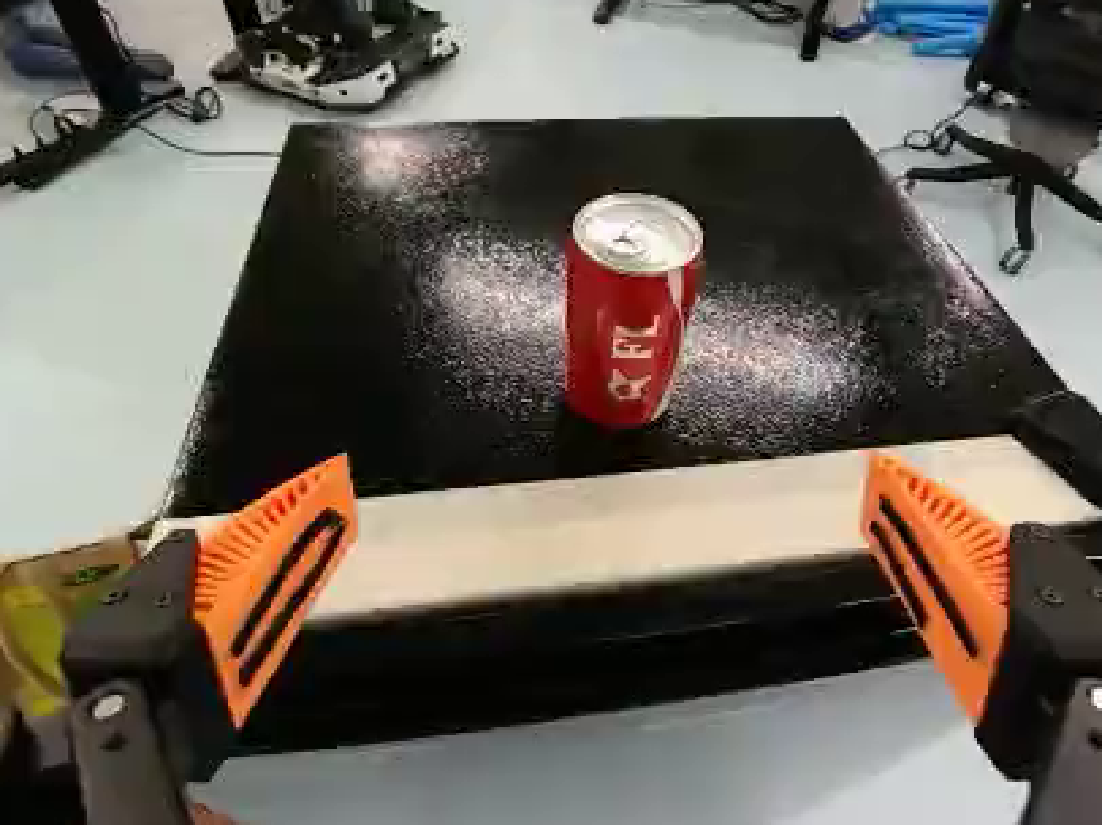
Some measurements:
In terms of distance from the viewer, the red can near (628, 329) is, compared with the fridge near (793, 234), closer.
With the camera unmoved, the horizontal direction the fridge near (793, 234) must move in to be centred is left.
